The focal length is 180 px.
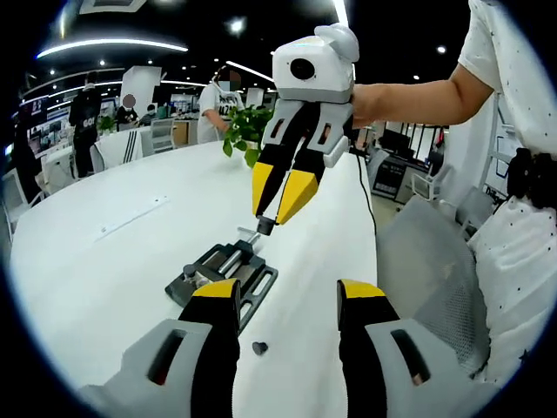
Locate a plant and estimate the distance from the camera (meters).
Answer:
(243,136), 0.727 meters

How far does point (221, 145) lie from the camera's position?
4.133 ft

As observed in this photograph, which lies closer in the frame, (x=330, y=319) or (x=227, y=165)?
(x=330, y=319)

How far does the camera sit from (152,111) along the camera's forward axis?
2.687 metres

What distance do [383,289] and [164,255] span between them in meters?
0.434

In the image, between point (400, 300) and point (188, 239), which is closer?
point (400, 300)

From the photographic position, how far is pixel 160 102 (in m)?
2.799

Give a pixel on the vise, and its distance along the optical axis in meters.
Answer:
(224, 271), 0.254 meters

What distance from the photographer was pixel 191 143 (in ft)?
12.923

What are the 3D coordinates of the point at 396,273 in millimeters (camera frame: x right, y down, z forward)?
(223, 141, 301)

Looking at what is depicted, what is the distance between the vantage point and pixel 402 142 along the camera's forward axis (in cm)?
281.3

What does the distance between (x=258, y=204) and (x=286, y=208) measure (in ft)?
0.089

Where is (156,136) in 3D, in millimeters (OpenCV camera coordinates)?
(-2084, -1066, 2315)

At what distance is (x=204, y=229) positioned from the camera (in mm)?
389

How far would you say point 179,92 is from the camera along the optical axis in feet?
15.432

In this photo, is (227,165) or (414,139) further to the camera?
(414,139)

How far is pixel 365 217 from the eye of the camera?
0.556m

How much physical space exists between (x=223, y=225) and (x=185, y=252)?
0.123 metres

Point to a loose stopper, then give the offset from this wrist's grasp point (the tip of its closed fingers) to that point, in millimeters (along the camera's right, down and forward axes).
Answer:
[258, 348], offset (-35, 120, 56)

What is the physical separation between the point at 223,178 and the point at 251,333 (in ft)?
1.906
